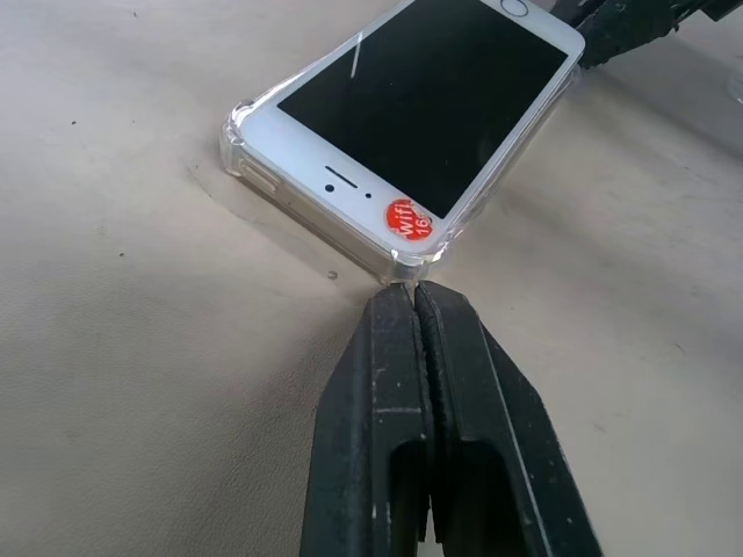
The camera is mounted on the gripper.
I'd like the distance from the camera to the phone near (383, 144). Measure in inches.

It's 4 inches away.

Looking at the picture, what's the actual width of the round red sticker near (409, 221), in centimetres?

Best guess: 1 centimetre.

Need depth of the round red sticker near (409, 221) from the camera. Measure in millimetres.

Its depth is about 105 millimetres.

